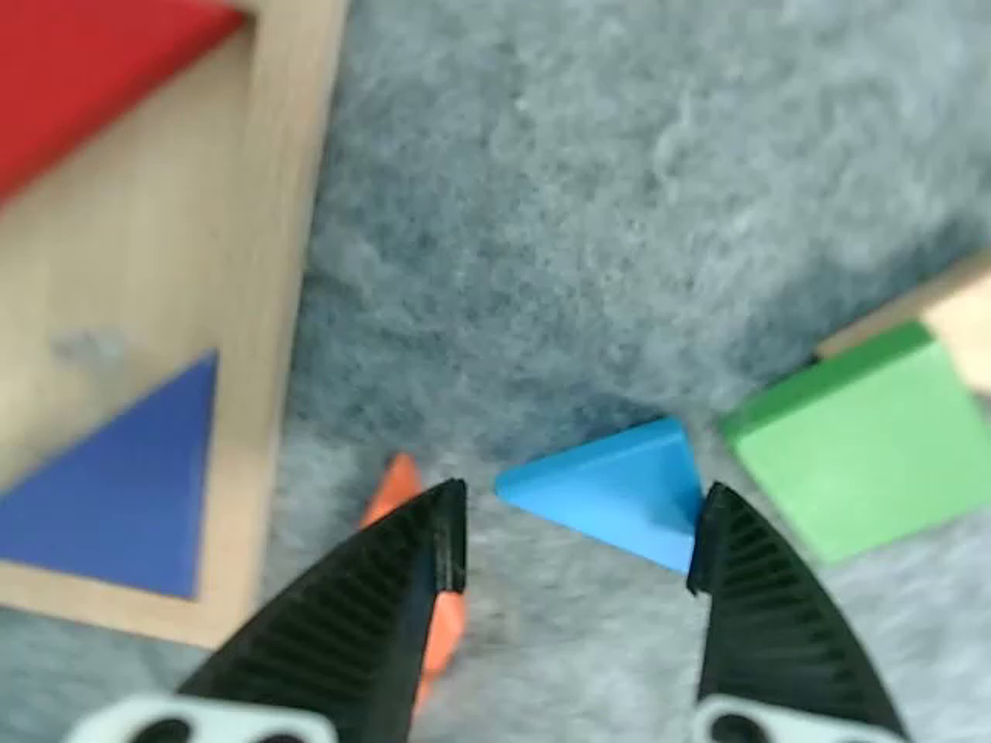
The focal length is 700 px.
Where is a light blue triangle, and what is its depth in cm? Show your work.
Position in the image: (620, 488)
Edges: (587, 535), (630, 428)
Size in pixels = √((630 - 587)² + (535 - 428)²) = 115 px
True size ≈ 2.0 cm
Distance = focal length · true size / size in pixels = 700 · 2.0 / 115 = 12.2 cm
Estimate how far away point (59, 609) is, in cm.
13.2
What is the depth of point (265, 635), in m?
0.085
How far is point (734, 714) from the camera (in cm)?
7.3
